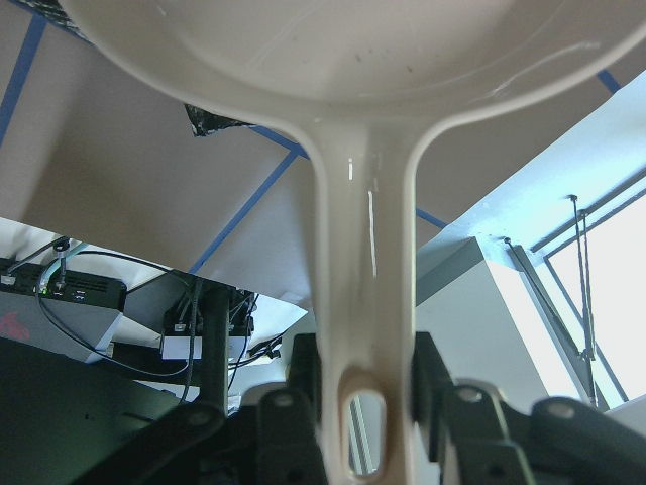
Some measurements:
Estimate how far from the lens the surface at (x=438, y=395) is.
Close to 11.7 centimeters.
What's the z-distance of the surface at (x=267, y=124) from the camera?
The surface at (x=267, y=124) sits about 14.9 centimeters away.
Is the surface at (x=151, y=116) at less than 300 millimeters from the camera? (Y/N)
N.
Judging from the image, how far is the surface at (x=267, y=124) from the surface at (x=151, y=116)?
Best guess: 32.7 centimeters.
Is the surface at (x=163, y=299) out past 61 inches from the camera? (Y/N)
N.
